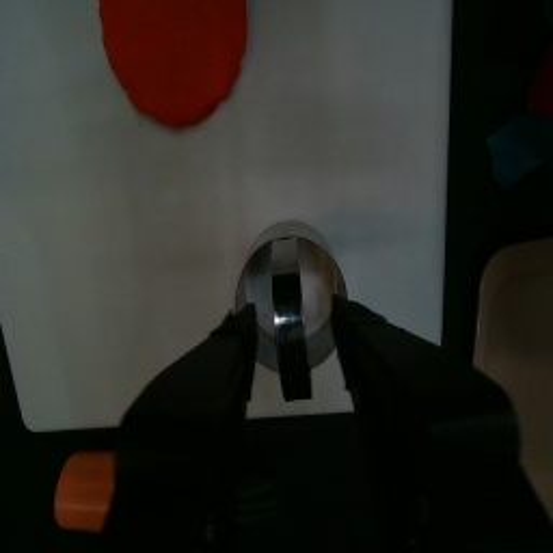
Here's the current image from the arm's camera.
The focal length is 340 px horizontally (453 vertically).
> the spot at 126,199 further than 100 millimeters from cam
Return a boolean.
true
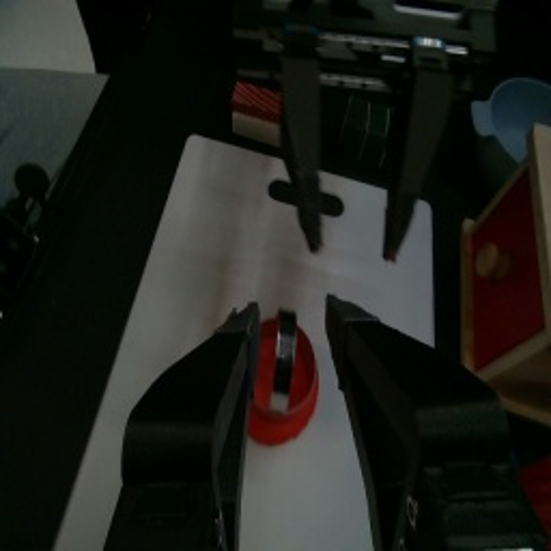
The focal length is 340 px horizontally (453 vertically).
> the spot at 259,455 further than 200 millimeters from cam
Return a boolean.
true
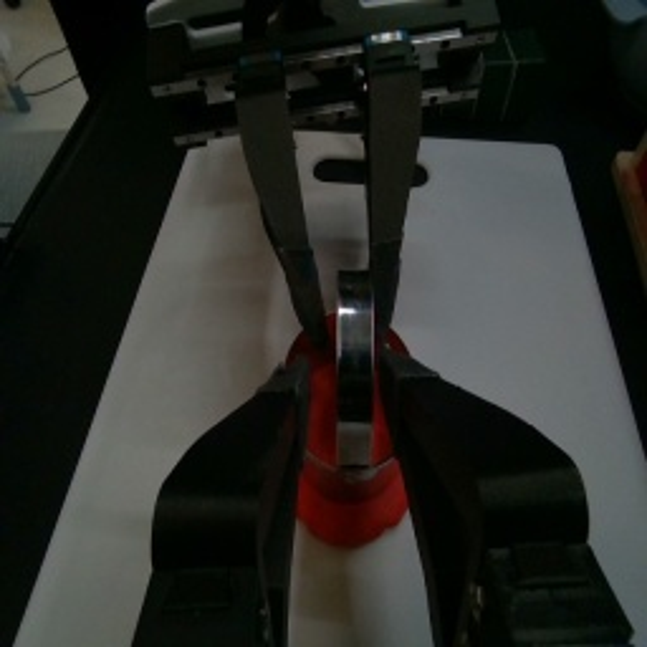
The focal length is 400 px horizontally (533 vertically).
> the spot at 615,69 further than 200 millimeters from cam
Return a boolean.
true
